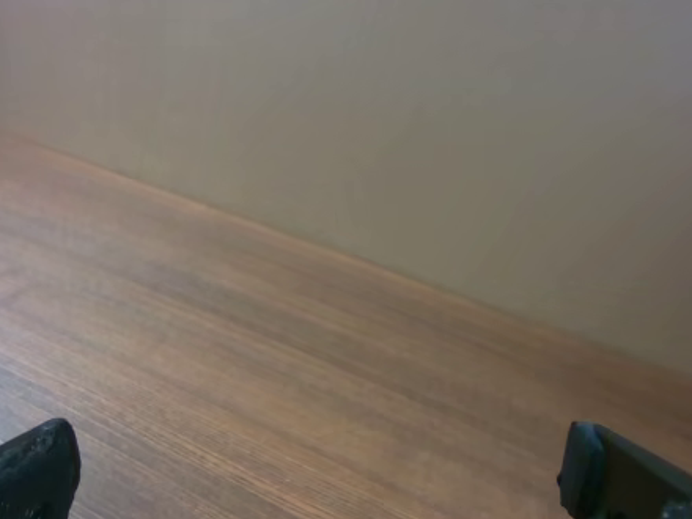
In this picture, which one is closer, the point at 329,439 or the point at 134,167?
the point at 329,439

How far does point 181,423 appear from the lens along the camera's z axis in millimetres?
337

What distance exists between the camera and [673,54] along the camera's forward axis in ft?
1.604

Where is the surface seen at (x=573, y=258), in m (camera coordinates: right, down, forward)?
(0.254, -0.001, 0.578)

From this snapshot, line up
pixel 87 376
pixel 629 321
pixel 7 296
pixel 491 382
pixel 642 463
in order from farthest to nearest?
pixel 629 321
pixel 491 382
pixel 7 296
pixel 87 376
pixel 642 463

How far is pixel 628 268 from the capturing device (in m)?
0.563

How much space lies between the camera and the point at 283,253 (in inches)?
24.22

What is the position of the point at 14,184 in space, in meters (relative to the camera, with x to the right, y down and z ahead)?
(-0.408, -0.092, 0.610)

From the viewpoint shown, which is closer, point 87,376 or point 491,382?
point 87,376

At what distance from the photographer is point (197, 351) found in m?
0.410

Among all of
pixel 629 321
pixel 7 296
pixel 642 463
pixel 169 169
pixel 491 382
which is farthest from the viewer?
pixel 169 169

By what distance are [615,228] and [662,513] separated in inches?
21.44

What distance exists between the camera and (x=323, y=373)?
16.69 inches

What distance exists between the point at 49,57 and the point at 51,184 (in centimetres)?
20.8

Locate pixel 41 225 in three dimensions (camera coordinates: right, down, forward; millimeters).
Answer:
(-327, -36, 533)

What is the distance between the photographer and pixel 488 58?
0.539 m

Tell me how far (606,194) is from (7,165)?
734mm

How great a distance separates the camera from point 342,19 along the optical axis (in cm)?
57.0

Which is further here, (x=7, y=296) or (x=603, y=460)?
(x=7, y=296)

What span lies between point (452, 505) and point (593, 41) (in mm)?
447

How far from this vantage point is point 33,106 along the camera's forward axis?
74.1 cm

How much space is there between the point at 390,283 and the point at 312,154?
18.6 cm

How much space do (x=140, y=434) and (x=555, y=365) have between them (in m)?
0.402
